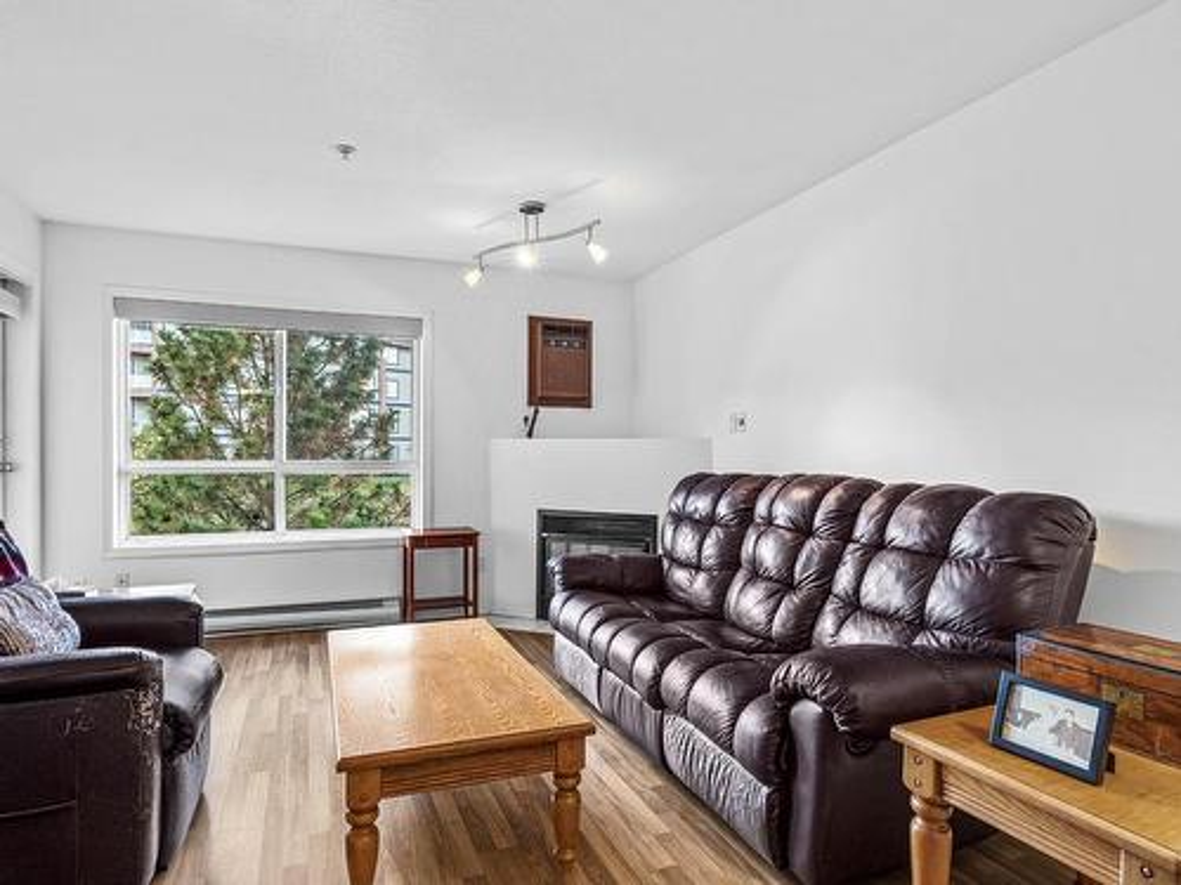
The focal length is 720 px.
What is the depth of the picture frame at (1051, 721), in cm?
143.4
